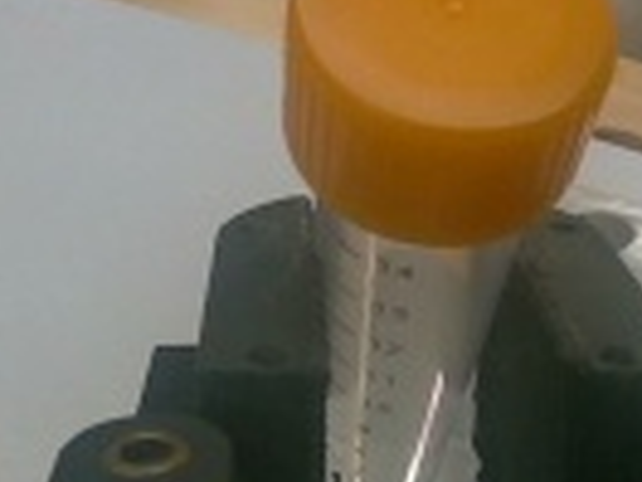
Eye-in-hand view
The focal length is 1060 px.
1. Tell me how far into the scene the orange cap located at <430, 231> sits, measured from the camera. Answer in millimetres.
Its depth is about 72 mm.
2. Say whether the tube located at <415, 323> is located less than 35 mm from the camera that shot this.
No
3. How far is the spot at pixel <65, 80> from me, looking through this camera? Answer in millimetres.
Approximately 484 mm.
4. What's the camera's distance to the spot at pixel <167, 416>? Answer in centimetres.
7.6 cm or so.
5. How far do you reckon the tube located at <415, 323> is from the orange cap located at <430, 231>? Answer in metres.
That's roughly 0.013 m.
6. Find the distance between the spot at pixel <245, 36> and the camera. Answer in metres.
Close to 0.551 m.
